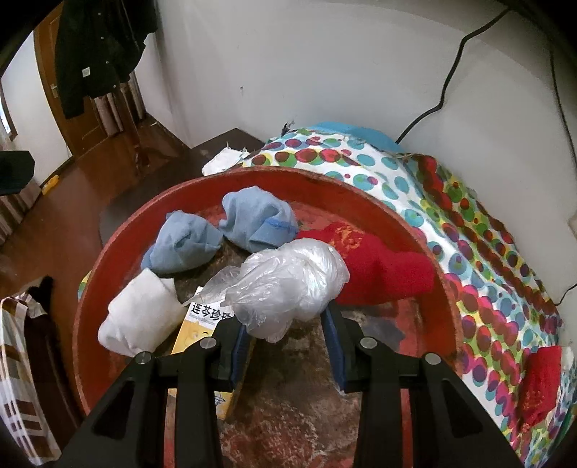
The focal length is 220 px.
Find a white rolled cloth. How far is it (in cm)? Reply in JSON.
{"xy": [141, 316], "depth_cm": 12.5}
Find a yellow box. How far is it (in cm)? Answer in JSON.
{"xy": [201, 324], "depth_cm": 13.9}
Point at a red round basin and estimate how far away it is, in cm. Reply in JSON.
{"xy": [108, 259], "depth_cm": 16.2}
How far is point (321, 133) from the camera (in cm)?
29.3
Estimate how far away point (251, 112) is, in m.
0.535
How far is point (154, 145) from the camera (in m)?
1.350
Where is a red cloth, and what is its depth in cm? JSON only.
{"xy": [382, 270], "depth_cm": 13.6}
